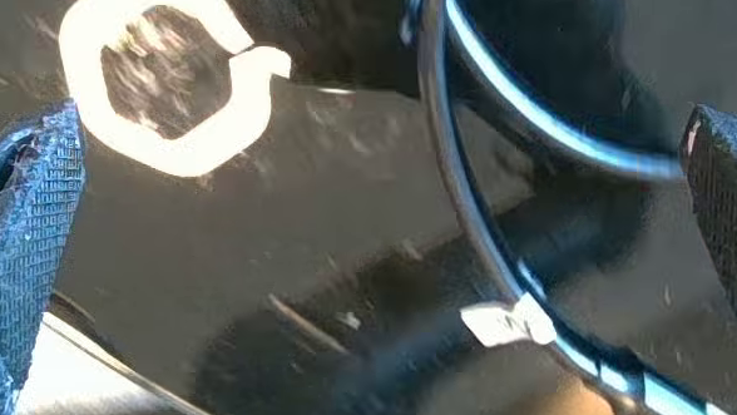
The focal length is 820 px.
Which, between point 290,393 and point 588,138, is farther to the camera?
point 290,393

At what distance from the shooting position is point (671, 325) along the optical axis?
0.197 m

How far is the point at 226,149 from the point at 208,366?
2.47 inches

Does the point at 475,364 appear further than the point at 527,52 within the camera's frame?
Yes

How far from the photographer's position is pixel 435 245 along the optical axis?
195 millimetres

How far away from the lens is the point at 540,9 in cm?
17.0

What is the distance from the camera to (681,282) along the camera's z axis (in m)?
0.192

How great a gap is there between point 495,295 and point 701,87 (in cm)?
6.5

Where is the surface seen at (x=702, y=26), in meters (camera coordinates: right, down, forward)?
(0.067, -0.036, 0.169)

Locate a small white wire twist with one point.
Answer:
(167, 73)

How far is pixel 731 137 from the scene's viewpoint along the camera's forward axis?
0.117 m

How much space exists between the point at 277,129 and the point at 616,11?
0.077m

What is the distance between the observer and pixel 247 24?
17.8 centimetres

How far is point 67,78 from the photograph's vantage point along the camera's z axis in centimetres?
18.7

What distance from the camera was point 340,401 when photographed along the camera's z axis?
21.8 centimetres

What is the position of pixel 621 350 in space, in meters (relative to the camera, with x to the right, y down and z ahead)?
(0.059, 0.034, 0.200)

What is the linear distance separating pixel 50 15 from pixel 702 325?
0.166m

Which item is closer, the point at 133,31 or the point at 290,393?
the point at 133,31
